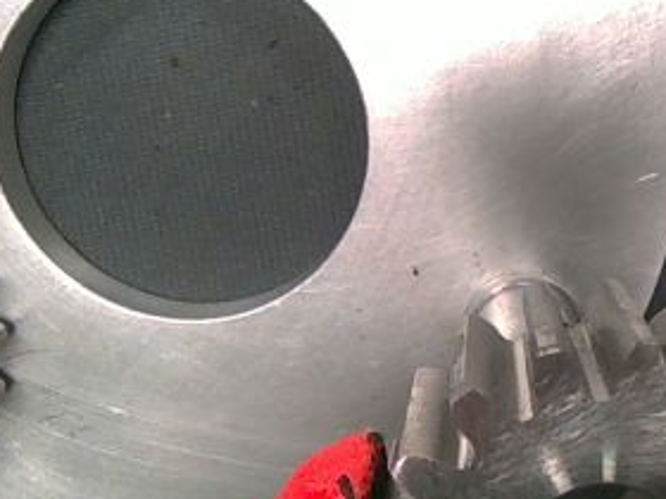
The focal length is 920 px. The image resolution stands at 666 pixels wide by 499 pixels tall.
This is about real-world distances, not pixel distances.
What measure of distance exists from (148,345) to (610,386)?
0.250 ft

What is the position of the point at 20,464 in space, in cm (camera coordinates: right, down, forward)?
(-4.4, 3.1, 14.2)

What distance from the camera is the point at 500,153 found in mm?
121

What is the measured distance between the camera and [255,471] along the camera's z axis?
0.137m

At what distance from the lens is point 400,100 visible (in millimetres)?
121

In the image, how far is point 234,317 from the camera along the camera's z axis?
13.1 centimetres

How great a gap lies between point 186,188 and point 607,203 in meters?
0.059

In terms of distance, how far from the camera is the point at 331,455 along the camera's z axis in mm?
89

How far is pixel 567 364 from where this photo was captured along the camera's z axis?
8.0 centimetres

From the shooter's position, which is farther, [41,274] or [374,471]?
[41,274]

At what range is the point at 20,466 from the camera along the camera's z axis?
0.142 metres

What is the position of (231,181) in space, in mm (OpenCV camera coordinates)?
(-14, -9, 133)

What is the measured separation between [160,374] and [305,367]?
0.020 metres

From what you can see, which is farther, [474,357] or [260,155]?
[260,155]

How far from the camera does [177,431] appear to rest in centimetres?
13.7

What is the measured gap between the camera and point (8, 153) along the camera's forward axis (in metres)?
0.134

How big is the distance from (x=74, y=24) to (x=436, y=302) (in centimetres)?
6.2

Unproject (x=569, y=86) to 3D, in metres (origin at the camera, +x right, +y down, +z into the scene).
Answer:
(0.031, -0.021, 0.117)

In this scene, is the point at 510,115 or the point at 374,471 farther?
the point at 510,115

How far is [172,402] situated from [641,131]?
0.075m
